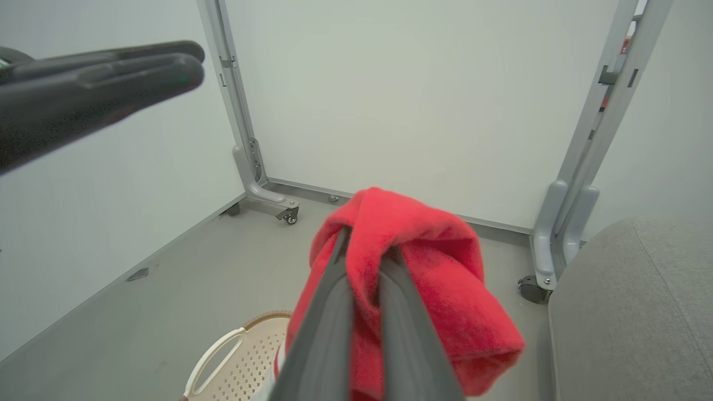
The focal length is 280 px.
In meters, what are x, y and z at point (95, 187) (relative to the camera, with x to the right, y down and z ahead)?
(-0.549, -0.026, 0.563)

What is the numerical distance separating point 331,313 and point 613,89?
75.8cm

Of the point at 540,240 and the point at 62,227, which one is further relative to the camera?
the point at 540,240

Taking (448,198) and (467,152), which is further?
(448,198)

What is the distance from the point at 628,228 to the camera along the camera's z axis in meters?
0.379

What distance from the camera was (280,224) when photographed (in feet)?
3.088

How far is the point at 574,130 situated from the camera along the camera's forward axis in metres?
0.597

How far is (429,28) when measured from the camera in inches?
24.19

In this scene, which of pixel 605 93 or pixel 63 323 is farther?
pixel 63 323

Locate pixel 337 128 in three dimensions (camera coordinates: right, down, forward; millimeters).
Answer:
(-53, -220, 838)

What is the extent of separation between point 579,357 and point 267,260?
0.716 metres

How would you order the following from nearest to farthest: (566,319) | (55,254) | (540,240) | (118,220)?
(566,319), (55,254), (118,220), (540,240)

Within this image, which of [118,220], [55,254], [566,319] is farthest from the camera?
[118,220]

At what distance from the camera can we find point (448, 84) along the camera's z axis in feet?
2.155

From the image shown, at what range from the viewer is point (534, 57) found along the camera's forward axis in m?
0.563

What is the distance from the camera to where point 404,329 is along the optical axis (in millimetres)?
63

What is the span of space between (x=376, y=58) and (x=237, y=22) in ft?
1.463

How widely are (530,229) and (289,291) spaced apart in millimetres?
672

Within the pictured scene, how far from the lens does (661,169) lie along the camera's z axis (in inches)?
21.94

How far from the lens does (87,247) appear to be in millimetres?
568

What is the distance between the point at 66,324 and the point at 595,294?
43.20 inches

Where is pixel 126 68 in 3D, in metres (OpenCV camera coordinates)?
(-0.075, -0.043, 0.086)

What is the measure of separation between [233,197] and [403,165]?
1.866 feet
